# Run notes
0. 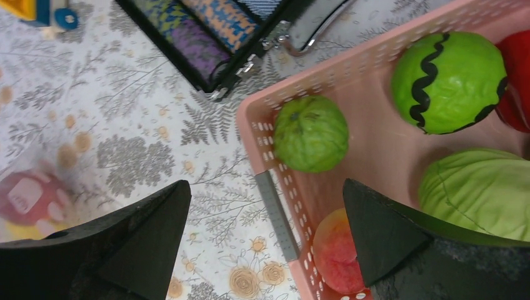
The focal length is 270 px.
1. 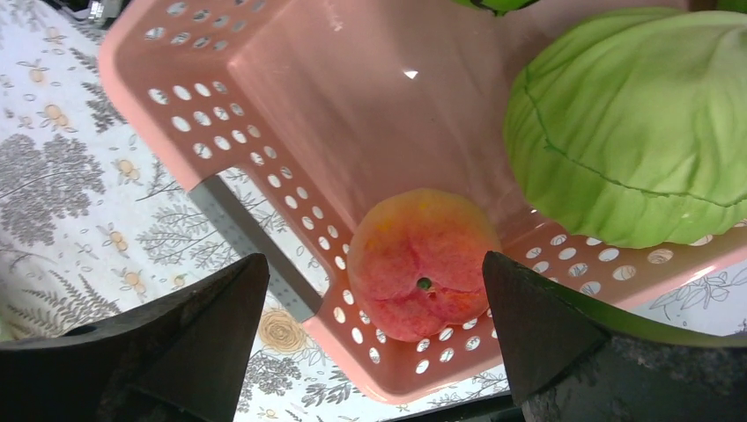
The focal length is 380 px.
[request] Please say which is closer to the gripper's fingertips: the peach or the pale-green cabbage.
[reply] peach
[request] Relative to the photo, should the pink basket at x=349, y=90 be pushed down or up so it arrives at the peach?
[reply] down
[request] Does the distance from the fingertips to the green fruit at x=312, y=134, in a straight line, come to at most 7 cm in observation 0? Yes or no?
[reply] No.
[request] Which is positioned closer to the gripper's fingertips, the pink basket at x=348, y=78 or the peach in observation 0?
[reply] peach
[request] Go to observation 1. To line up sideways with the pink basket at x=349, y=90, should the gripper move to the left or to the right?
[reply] left
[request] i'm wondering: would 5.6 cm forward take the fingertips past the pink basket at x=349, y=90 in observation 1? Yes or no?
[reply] No.
